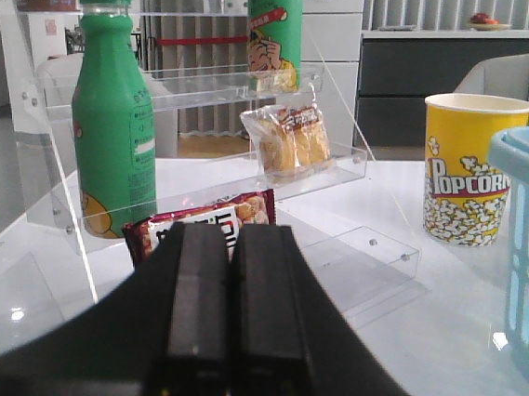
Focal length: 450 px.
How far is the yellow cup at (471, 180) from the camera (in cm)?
58.9
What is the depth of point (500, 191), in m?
0.553
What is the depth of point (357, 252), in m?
0.573
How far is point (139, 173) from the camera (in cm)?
38.2
